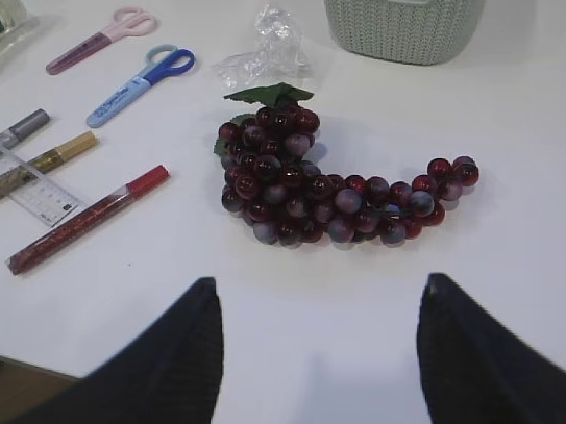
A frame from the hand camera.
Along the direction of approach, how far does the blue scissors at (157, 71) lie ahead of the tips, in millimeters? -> About 400 millimeters
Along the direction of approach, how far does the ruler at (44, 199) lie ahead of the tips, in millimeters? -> About 271 millimeters
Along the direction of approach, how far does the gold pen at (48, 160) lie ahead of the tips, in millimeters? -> About 300 millimeters
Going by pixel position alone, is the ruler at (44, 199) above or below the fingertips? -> Above
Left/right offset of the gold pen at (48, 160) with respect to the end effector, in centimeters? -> 21.6 centimeters to the left
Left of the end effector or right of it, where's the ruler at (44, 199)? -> Left
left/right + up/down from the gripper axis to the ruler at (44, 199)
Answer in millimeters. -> 211 millimeters to the left; 108 millimeters down
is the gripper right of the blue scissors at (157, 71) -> Yes
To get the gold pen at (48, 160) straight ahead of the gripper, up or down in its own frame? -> Down
